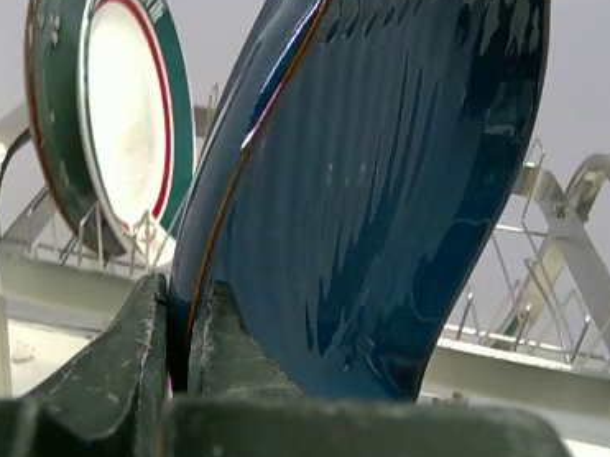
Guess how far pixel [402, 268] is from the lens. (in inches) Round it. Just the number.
8
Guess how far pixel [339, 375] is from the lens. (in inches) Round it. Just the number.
8
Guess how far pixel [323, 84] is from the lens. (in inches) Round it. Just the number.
6
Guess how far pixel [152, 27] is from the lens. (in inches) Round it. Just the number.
18
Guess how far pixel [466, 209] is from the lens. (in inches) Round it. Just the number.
9
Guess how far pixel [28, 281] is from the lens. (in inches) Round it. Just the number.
13
